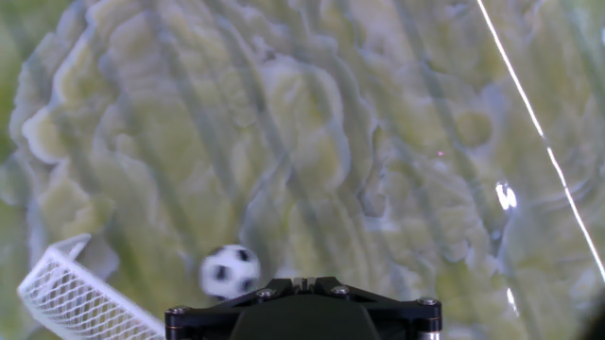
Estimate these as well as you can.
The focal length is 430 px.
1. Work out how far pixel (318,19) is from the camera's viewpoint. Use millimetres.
291
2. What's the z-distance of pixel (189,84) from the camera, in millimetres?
282
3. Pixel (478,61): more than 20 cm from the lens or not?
yes
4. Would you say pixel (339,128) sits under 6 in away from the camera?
no
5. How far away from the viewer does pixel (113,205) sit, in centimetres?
27.8
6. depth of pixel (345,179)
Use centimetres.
29.8
